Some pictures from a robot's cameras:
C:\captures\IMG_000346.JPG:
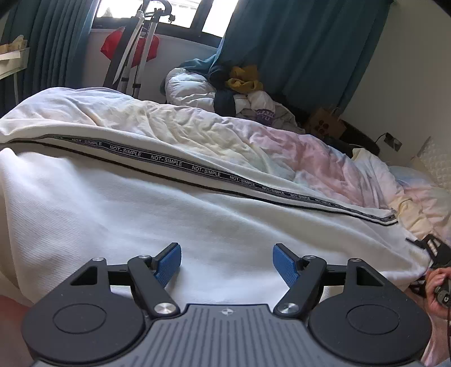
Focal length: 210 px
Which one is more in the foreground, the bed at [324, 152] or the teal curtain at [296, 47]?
bed

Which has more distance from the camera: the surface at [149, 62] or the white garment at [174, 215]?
surface at [149, 62]

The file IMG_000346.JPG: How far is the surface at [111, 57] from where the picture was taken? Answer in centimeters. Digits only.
95.8

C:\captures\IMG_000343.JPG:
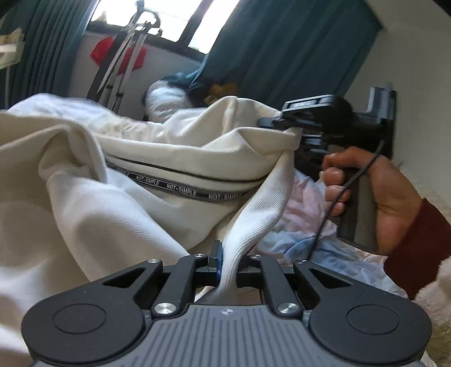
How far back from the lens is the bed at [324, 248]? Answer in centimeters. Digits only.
54.5

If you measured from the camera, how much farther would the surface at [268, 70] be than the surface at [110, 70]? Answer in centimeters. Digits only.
78.3

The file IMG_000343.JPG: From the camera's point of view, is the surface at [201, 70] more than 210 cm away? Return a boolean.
False

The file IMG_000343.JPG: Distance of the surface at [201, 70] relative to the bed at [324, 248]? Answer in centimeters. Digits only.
133.0

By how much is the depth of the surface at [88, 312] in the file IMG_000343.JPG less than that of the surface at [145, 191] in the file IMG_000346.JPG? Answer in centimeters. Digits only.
15.5

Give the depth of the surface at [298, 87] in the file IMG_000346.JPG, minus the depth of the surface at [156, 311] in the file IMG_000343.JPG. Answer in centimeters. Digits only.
147.3

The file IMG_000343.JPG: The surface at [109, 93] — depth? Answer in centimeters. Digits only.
109.8

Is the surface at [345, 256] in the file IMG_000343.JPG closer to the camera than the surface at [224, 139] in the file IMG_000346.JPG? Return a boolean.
False

